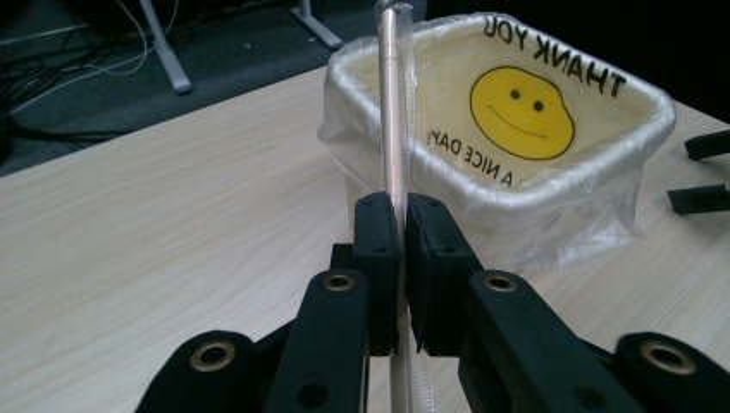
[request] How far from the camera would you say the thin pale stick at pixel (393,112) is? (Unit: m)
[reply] 0.119 m
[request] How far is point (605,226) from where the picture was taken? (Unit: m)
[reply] 0.205 m
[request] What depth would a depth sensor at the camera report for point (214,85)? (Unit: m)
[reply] 1.617 m
